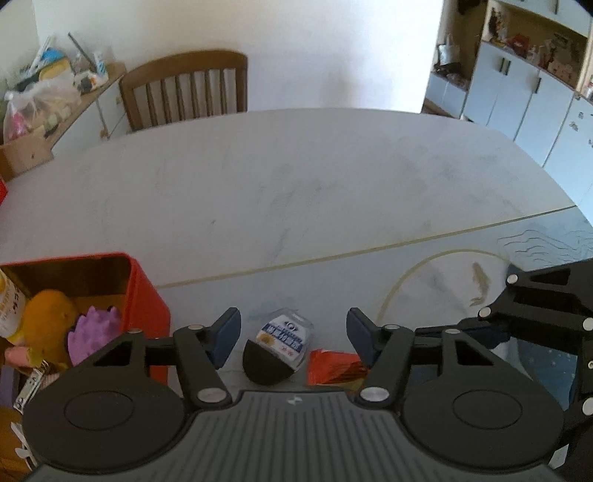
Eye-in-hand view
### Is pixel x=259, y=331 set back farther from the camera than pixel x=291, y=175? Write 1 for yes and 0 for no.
0

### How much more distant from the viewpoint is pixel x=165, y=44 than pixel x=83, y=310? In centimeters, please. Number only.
52.5

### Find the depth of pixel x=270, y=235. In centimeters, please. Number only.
24.4

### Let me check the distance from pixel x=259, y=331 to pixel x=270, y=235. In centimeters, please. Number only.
9.6

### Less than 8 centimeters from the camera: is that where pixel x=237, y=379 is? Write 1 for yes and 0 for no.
0

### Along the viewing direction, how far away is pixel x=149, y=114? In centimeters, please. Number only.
81.8

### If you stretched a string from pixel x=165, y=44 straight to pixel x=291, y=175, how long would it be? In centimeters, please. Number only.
87.1

